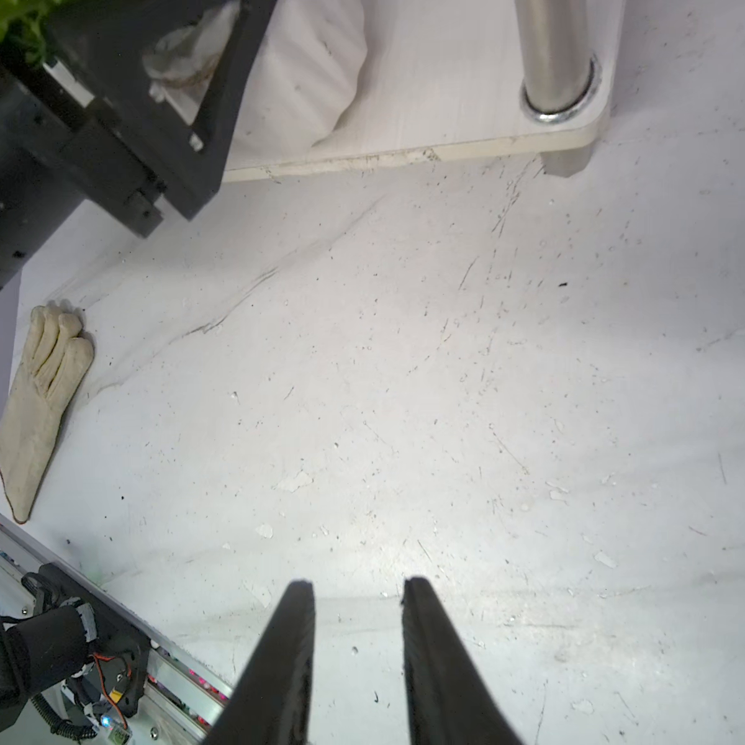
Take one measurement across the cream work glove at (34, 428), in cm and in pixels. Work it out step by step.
Real span ~ 25.3 cm
Edges: (11, 510), (68, 313)
Apparent span = sqrt((68 - 11)**2 + (510 - 313)**2) = 205 px
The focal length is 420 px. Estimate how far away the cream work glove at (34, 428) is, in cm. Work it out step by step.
Depth = focal length * real span / apparent span = 420 * 25.3 / 205 = 51.8 cm
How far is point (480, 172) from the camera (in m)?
0.262
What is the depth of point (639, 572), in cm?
21.1
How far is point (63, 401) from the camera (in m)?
0.476
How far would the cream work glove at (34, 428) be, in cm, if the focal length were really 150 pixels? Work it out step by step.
Depth = focal length * real span / apparent span = 150 * 25.3 / 205 = 18.5 cm
